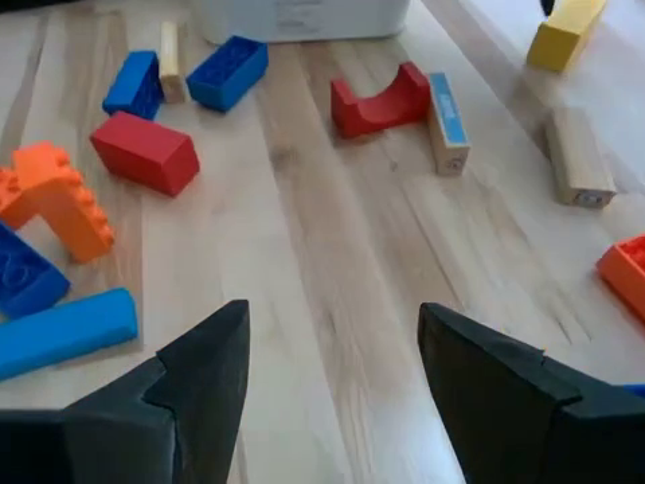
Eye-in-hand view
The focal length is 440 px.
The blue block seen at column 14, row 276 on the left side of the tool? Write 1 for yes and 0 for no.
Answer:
1
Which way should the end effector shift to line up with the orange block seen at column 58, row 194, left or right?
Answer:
left
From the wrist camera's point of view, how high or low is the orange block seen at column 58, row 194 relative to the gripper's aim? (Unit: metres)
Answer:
0.004 metres up
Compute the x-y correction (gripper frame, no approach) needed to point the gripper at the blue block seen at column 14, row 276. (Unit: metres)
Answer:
0.163 metres left, 0.041 metres down
